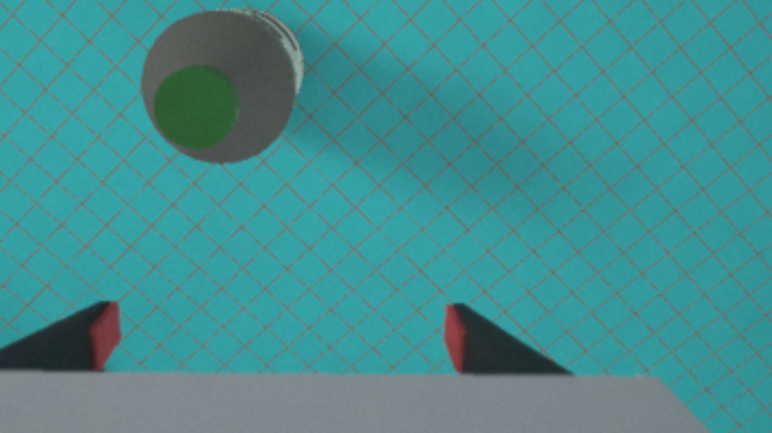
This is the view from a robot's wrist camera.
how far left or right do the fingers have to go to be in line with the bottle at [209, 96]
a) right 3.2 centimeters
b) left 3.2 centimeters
b
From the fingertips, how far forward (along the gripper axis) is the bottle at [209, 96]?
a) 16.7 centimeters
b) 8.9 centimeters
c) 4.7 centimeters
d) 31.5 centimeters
b
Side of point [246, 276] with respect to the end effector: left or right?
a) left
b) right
a
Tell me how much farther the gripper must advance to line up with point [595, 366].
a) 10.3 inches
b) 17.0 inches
a
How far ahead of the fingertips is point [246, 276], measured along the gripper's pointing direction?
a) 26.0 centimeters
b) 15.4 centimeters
a
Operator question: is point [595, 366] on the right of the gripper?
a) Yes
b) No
a
